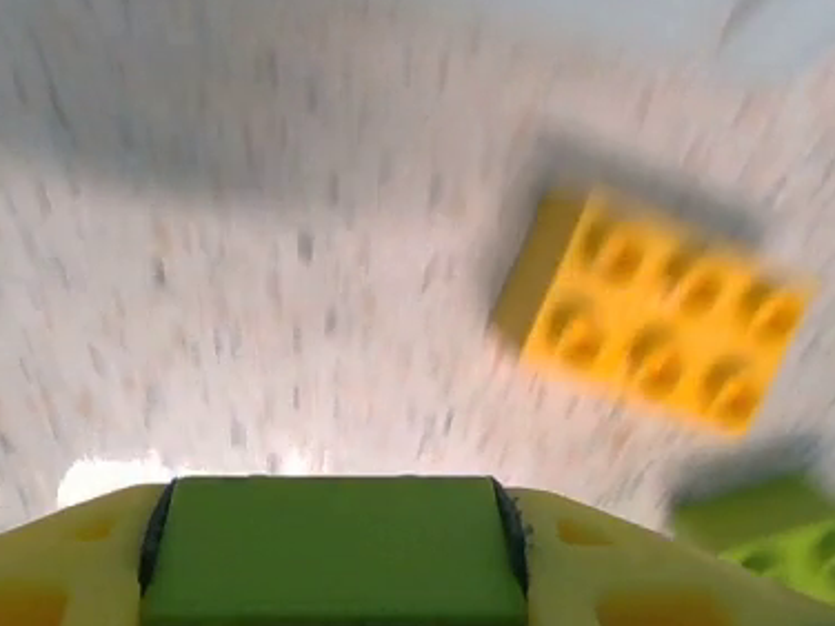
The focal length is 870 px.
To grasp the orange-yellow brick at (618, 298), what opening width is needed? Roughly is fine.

3cm.

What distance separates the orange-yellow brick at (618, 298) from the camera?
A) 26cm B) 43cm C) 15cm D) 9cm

C

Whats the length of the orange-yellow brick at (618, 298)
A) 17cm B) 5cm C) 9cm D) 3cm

B

